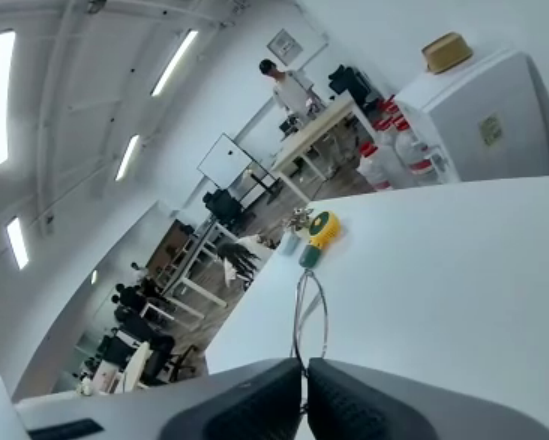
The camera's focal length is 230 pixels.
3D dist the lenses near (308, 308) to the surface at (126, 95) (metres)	5.06
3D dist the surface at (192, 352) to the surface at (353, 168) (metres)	3.47
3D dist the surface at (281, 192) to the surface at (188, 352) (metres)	3.47
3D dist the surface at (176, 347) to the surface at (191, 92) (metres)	5.24
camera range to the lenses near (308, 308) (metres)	0.42
